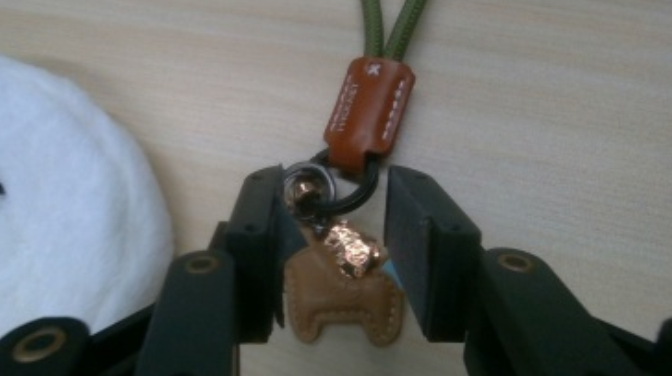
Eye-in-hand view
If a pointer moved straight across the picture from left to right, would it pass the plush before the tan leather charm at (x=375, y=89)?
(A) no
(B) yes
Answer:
(B) yes
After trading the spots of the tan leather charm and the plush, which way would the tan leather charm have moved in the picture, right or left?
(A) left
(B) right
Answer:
(A) left
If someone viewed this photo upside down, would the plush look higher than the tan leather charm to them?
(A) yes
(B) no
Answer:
(A) yes
